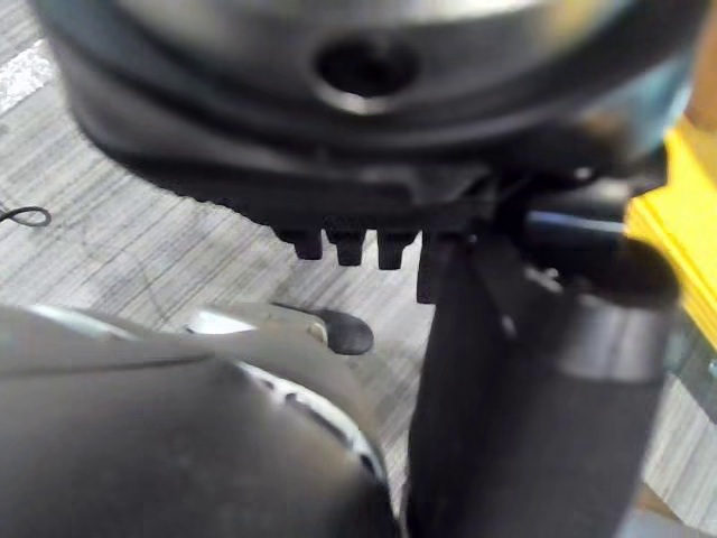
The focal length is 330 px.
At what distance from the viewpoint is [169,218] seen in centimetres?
55.6

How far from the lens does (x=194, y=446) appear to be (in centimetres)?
6.9

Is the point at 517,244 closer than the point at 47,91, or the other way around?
the point at 517,244

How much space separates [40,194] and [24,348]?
646 mm

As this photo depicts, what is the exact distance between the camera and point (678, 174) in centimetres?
53.9

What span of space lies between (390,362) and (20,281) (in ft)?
2.015

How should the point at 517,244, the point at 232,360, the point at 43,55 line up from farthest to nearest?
the point at 43,55, the point at 232,360, the point at 517,244

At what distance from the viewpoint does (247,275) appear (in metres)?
0.583

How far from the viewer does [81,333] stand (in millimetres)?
91

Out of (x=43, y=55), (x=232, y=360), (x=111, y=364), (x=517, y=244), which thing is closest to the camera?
(x=517, y=244)

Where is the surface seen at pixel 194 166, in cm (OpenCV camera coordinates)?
(-2.8, -1.9, 5.3)

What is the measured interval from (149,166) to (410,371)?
2.103 feet

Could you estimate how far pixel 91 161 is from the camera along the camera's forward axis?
53.4 cm

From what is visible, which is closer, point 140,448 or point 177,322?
point 140,448

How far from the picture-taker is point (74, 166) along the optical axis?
1.733 ft

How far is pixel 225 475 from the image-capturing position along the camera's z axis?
0.066m

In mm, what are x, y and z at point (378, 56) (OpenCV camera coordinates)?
(1, -29, 43)

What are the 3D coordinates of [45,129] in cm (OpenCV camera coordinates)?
(-51.6, -24.9, 52.0)

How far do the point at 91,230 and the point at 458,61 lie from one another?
0.675 m

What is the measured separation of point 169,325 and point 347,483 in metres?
0.580

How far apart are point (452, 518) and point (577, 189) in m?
0.058

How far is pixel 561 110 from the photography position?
0.045 metres

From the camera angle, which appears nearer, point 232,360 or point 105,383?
point 105,383
